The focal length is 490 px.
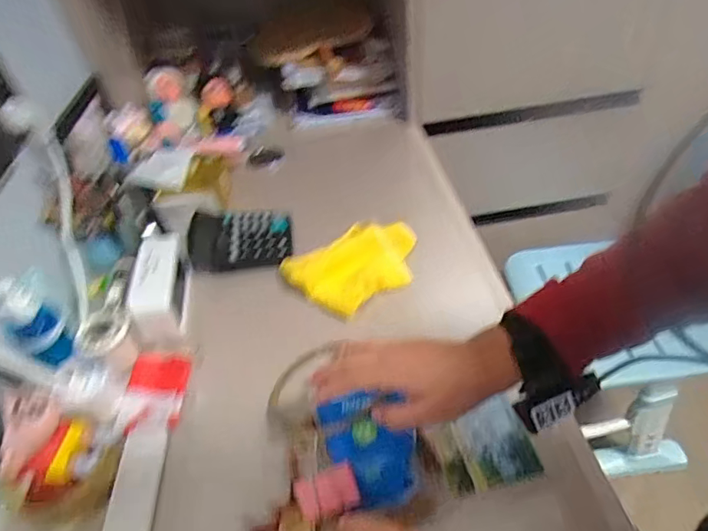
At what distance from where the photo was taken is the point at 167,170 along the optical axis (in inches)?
29.62

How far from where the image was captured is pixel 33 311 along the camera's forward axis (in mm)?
516

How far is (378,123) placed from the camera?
0.990 m

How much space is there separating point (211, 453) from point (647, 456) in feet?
3.527

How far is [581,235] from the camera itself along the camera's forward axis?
1.163 metres

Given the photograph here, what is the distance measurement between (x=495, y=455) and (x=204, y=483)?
0.966 feet

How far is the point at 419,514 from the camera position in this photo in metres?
0.427

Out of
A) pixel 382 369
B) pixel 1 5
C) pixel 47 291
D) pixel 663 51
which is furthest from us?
pixel 663 51

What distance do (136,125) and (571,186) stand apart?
902mm

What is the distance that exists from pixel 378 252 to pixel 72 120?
474 mm

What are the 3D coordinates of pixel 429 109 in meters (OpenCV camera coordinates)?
(0.145, -0.302, 0.950)

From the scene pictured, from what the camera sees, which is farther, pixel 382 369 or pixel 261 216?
pixel 261 216

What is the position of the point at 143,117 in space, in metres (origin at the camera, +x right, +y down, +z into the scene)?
(-0.350, -0.246, 0.818)

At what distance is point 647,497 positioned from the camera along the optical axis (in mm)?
1273

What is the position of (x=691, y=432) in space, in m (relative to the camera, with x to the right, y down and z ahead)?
(0.868, 0.429, 1.265)

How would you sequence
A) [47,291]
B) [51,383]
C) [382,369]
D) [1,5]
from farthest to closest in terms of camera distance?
[1,5] → [47,291] → [51,383] → [382,369]

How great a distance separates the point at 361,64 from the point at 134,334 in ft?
2.271

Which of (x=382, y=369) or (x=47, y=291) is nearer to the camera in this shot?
(x=382, y=369)

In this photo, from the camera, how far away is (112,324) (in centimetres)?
55.6

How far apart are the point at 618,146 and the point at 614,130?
4.7 cm

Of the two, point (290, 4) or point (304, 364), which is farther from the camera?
point (290, 4)

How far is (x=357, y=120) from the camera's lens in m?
0.992

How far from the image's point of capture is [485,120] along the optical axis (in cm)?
96.3
